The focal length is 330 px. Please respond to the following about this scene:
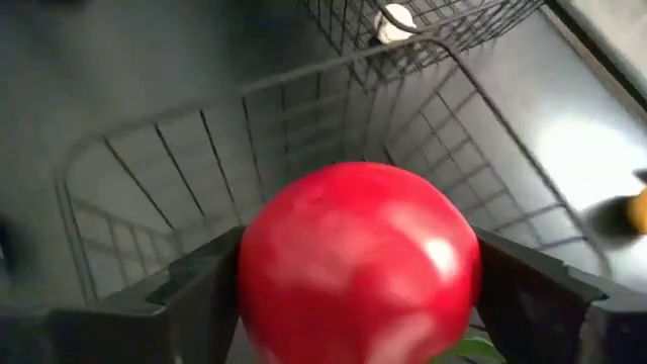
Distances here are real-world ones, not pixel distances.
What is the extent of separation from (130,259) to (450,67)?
0.420m

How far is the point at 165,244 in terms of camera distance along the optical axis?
29.8 cm

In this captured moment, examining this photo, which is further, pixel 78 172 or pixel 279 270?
pixel 78 172

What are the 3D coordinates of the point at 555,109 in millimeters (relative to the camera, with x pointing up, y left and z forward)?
(94, -292, 420)

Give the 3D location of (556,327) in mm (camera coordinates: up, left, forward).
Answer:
(-29, -46, 66)

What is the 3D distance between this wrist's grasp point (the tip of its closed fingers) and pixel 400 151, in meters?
0.270

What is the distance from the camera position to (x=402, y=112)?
0.384 m

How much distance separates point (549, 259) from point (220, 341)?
0.272 ft

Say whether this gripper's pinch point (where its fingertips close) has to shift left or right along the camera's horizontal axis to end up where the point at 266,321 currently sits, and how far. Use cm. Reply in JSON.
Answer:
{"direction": "left", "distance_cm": 2.5}

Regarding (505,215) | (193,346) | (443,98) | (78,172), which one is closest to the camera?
(193,346)

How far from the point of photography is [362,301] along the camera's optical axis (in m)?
0.069

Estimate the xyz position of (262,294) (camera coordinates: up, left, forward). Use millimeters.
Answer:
(-26, 16, 78)

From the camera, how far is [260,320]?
78mm

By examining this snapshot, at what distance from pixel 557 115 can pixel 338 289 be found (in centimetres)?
46.4

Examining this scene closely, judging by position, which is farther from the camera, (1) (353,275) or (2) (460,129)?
(2) (460,129)

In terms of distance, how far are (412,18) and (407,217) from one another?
1.449ft

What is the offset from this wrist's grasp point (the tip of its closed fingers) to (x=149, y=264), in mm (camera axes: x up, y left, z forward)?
(-54, 171, 181)

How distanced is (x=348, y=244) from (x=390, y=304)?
15mm

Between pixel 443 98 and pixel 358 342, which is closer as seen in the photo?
pixel 358 342

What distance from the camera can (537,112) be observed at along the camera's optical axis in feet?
1.355

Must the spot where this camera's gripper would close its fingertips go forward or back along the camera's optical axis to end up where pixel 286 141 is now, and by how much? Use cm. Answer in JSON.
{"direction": "forward", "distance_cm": 24.1}

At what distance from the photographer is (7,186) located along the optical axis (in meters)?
0.298

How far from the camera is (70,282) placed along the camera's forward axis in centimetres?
27.7

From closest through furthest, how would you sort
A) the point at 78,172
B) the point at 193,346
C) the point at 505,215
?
the point at 193,346
the point at 78,172
the point at 505,215

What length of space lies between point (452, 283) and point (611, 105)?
20.56 inches

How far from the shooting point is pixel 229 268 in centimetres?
8.5

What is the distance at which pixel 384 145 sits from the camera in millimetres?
365
